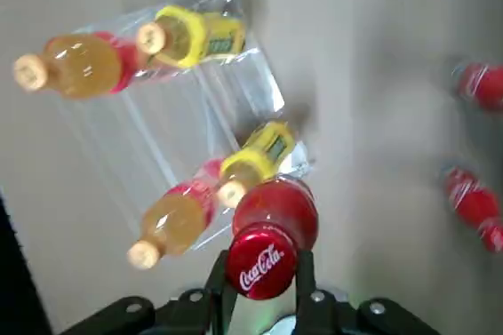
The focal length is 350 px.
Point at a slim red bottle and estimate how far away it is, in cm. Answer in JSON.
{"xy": [475, 203], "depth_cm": 42.5}
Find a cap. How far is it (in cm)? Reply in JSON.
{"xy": [261, 258], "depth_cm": 13.0}
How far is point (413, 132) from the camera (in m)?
0.532
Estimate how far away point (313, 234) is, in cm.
17.6
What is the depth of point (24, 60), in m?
0.289
